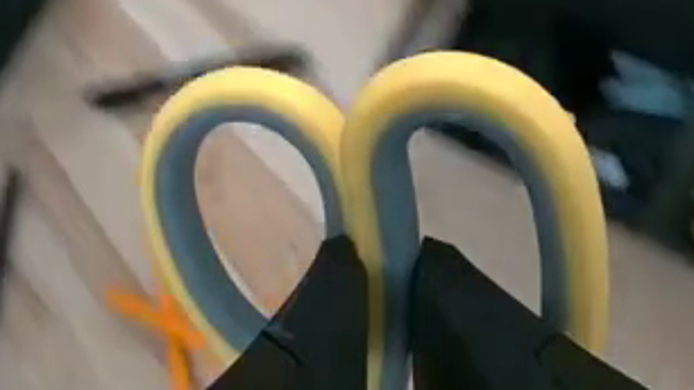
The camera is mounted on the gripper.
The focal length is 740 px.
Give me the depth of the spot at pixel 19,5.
429 mm

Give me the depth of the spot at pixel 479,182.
271 mm

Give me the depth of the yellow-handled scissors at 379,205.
98 mm

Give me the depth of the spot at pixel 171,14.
376 mm

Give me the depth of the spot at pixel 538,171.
94 mm

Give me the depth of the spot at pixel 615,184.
240 mm

